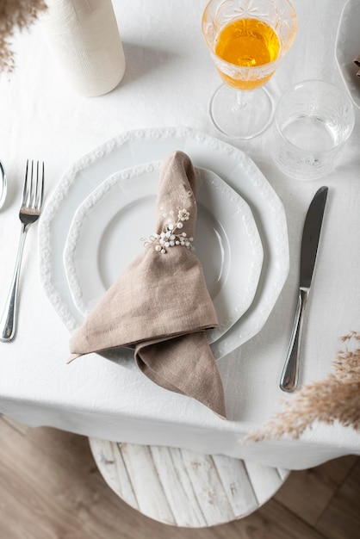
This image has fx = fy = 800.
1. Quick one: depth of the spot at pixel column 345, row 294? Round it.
About 0.84 metres
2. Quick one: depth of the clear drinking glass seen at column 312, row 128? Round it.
About 0.90 metres
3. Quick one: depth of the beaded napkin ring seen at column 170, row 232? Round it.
About 0.81 metres
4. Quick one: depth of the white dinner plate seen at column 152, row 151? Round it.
About 0.87 metres
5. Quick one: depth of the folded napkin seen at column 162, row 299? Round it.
About 0.78 metres
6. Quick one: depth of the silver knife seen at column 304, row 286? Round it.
About 0.84 metres
